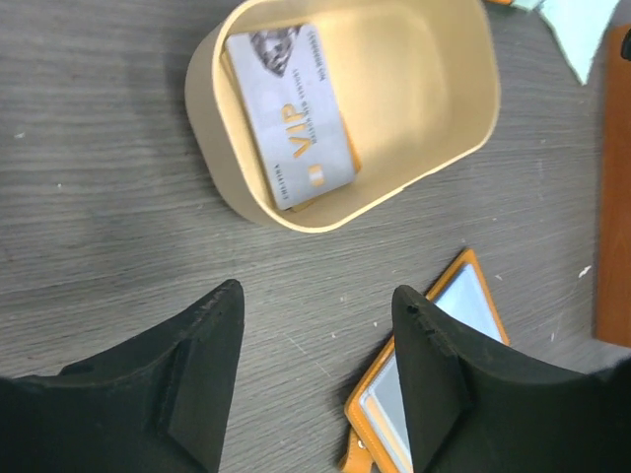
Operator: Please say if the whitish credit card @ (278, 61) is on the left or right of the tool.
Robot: left
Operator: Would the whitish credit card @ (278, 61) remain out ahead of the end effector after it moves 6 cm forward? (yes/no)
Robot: yes
